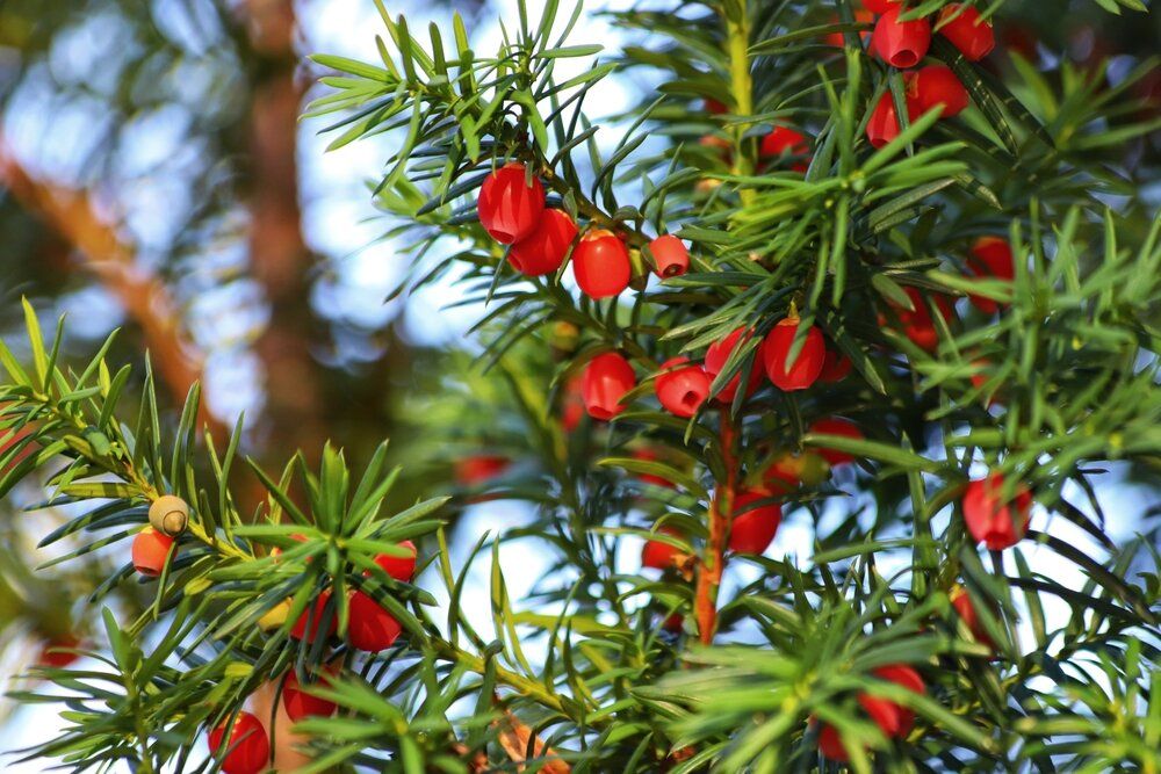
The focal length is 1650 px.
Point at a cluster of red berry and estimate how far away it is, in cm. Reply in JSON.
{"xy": [559, 236], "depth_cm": 23.4}
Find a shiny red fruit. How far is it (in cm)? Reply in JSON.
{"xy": [510, 203], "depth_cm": 22.5}
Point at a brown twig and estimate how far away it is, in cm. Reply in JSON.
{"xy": [716, 539], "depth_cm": 25.2}
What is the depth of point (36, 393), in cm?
22.9
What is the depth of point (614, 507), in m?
0.296
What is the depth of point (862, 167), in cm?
20.9
